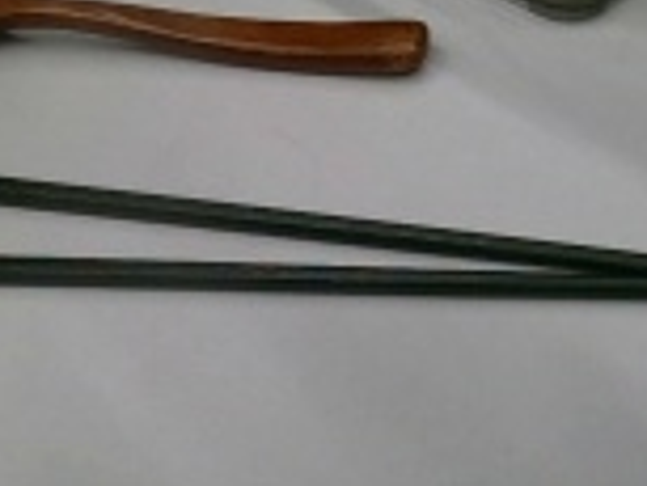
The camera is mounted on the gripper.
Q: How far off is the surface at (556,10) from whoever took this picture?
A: 23.0cm.
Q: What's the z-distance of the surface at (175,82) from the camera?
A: I'd estimate 22.5cm.
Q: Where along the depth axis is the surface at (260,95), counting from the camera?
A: The surface at (260,95) sits about 22.0cm away.
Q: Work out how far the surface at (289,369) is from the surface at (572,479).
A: I get 5.0cm.
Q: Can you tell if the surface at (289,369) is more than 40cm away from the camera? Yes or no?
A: no
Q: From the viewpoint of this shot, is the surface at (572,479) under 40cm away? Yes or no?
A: yes
